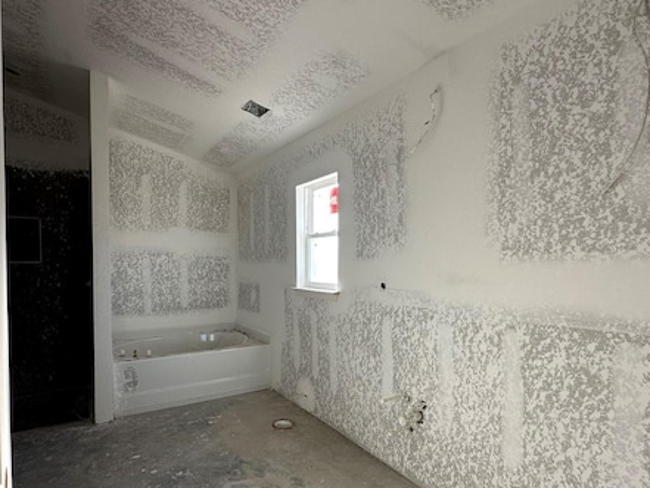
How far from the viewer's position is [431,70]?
6.74 feet

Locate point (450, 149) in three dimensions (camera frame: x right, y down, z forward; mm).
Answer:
(608, -454, 1947)

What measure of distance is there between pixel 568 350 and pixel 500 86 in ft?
3.72

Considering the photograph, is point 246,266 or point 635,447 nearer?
point 635,447

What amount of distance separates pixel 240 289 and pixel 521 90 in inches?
128

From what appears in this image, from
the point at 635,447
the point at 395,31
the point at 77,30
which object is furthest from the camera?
the point at 77,30

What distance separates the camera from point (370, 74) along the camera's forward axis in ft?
7.22

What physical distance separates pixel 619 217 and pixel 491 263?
480 mm

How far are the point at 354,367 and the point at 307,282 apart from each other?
0.90 meters

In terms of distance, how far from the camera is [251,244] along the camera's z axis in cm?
394

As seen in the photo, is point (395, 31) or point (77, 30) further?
point (77, 30)

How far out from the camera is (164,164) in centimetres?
391

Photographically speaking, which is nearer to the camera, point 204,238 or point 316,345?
point 316,345

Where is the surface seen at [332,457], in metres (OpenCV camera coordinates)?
(0.04, 1.38, 2.28)

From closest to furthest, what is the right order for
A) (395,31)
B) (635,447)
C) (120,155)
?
(635,447)
(395,31)
(120,155)

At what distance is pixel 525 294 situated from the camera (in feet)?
5.26

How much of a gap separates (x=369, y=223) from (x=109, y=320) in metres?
2.12

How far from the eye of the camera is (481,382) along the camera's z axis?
1.74m

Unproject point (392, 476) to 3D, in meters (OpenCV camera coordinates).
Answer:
(0.39, 1.38, 2.10)

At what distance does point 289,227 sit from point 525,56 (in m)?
2.07

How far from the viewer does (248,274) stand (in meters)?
3.98

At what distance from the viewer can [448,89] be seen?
6.45 feet

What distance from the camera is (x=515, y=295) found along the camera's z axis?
1.64m
